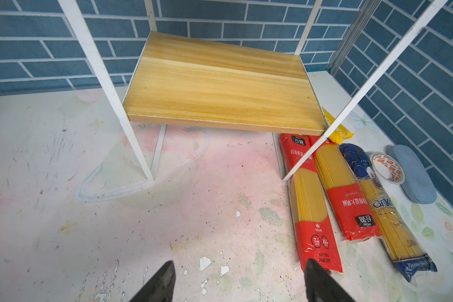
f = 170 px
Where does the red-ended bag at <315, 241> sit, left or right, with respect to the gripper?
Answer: right
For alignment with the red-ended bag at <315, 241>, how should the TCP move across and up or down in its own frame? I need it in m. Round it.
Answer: right by 0.13 m, down by 0.16 m
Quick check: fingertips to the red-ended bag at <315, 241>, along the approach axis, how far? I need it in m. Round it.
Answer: approximately 0.15 m
